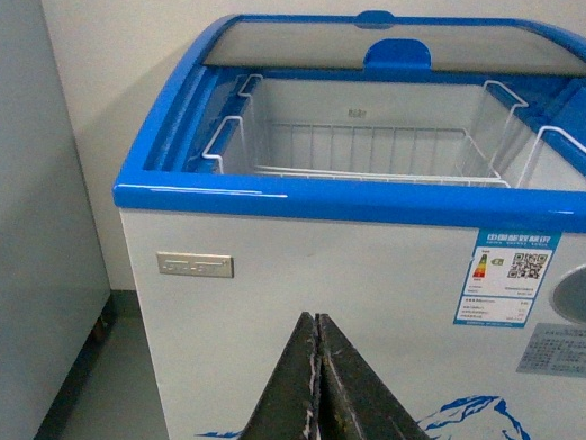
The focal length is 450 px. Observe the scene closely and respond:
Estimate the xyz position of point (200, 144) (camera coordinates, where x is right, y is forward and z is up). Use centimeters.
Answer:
(-10.3, 50.1, 8.4)

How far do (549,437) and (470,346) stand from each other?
181 mm

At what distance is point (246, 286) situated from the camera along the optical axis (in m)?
0.423

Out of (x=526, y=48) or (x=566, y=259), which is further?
(x=526, y=48)

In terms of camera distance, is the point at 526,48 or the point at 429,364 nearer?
the point at 429,364

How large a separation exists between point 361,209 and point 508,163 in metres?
0.414

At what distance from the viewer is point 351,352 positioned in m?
0.085

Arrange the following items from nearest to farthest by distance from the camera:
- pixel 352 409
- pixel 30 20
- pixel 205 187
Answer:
pixel 352 409
pixel 205 187
pixel 30 20

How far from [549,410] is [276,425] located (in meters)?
0.525

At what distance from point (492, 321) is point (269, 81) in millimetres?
572

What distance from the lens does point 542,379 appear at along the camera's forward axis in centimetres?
45.4

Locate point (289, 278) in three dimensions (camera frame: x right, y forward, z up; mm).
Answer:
(-3, 414, -54)

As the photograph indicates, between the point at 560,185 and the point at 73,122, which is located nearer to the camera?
the point at 560,185

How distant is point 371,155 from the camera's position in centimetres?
88.8

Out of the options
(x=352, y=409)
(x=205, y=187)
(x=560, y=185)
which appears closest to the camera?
(x=352, y=409)

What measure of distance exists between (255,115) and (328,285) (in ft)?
1.310

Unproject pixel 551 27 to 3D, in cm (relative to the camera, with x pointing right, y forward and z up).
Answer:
(38.8, 69.7, 28.8)

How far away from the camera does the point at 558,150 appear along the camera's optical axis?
0.562 metres

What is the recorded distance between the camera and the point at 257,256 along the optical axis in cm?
40.4

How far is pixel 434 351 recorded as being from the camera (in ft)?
1.456

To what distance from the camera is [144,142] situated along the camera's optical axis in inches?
16.64

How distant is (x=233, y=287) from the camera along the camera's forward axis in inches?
16.75

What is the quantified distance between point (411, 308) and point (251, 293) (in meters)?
0.150
